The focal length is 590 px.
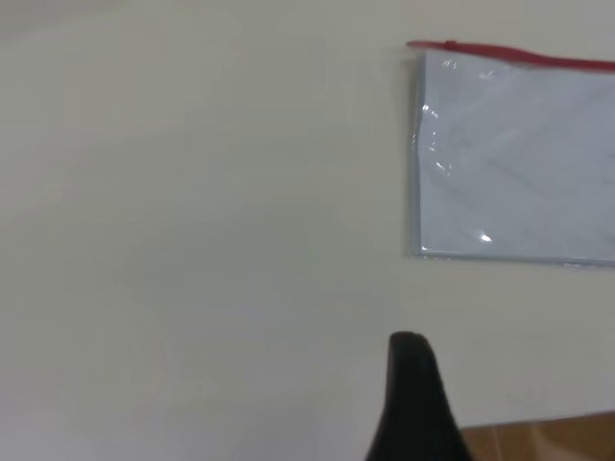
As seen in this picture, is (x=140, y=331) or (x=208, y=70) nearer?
(x=140, y=331)

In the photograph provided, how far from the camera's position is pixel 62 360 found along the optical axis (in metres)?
0.476

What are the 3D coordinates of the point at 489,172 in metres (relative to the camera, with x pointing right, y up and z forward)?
(0.169, 0.063, 0.569)

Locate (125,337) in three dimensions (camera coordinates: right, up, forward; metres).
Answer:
(-0.155, -0.082, 0.486)

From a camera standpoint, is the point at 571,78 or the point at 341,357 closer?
the point at 341,357

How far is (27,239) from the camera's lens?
52.0cm

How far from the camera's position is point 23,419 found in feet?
1.498

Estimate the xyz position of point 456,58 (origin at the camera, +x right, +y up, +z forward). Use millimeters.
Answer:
(149, 188, 619)

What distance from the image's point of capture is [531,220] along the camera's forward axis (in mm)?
551

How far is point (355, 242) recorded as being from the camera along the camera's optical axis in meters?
0.534

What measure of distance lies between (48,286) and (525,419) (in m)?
0.409

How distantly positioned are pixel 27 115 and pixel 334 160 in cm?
30.0

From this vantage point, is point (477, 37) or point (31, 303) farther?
point (477, 37)

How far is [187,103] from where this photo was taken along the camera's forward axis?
0.589 m

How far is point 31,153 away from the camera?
0.557 metres

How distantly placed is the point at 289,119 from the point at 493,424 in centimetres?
33.5

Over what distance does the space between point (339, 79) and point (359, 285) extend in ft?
0.743

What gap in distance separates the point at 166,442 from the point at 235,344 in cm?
9.0

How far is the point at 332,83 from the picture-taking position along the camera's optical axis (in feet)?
1.991

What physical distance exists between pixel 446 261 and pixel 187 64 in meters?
0.328

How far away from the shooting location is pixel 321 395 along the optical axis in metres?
0.475
